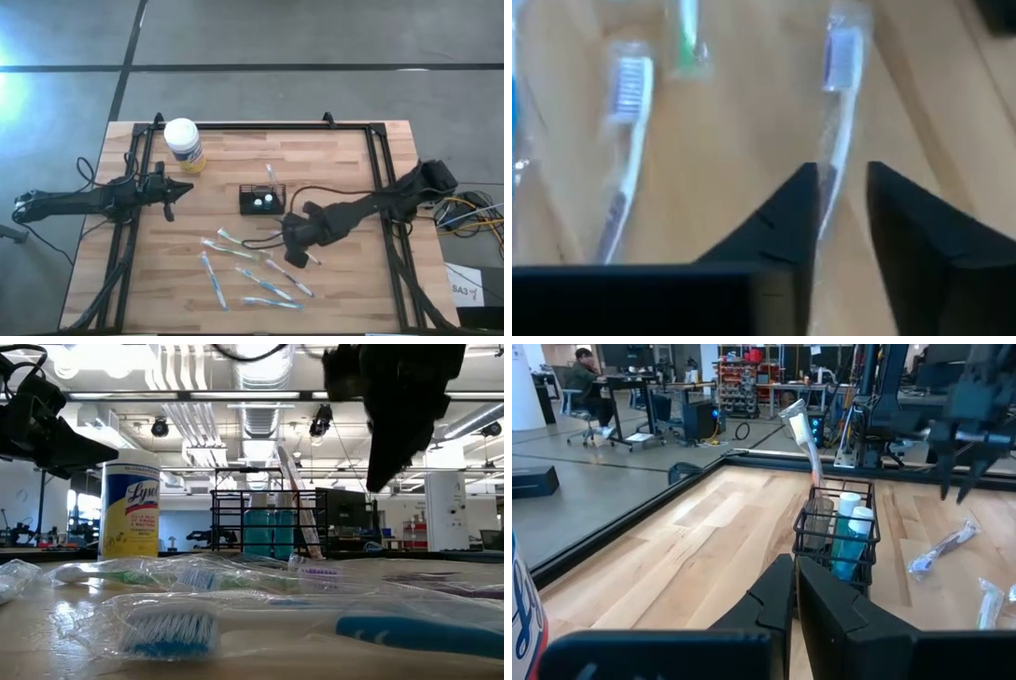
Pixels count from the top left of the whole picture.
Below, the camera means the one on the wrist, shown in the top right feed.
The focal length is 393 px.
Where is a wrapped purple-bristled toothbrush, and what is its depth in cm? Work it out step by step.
Pixel: (838, 119)
Opposite edges: (830, 219), (851, 0)
Apparent size = √((851 - 830)² + (219 - 0)²) = 220 px
Real size ≈ 11.4 cm
Depth = focal length × real size / apparent size = 393 × 11.4 / 220 = 20.4 cm
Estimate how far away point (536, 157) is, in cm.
20.1
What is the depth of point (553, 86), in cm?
19.9
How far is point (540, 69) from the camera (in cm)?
19.9
